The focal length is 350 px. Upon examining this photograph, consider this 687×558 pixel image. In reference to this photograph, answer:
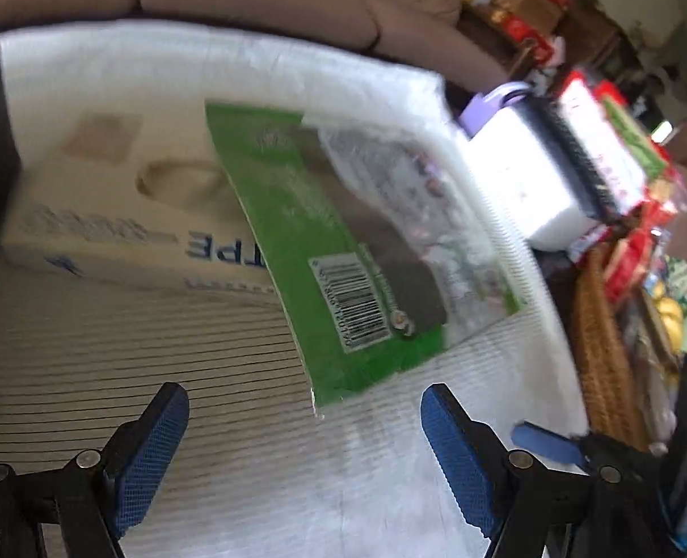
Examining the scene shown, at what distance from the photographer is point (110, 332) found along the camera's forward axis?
0.150 m

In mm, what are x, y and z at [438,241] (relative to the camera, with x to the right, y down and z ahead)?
(72, -28, 258)

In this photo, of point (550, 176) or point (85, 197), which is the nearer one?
point (85, 197)

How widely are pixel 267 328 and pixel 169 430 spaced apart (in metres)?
0.108

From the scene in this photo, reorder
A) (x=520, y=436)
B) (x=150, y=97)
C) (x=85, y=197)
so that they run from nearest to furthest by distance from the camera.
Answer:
(x=85, y=197)
(x=520, y=436)
(x=150, y=97)

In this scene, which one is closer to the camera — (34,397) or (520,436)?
(34,397)

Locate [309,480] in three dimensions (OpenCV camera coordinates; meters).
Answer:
(-0.015, 0.105, 0.161)

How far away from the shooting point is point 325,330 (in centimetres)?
16.6

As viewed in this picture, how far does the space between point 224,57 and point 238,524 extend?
1.357ft

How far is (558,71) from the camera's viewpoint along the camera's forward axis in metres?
1.646

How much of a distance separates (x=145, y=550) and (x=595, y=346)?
1.340 feet

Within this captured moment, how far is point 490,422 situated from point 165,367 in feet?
0.747

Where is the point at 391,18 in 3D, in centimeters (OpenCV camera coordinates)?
(16.9, -78.5, 83.7)

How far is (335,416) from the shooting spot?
0.610 ft

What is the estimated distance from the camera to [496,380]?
0.850 ft

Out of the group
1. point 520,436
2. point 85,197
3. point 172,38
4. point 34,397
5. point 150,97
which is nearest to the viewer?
point 34,397

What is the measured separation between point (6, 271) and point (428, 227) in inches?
11.36

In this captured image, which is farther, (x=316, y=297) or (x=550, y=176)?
(x=550, y=176)

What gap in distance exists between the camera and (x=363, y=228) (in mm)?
218

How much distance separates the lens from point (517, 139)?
36.8 cm

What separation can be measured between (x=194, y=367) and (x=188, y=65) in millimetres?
298

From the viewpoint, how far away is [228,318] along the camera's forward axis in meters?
0.185

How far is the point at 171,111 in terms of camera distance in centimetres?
24.0
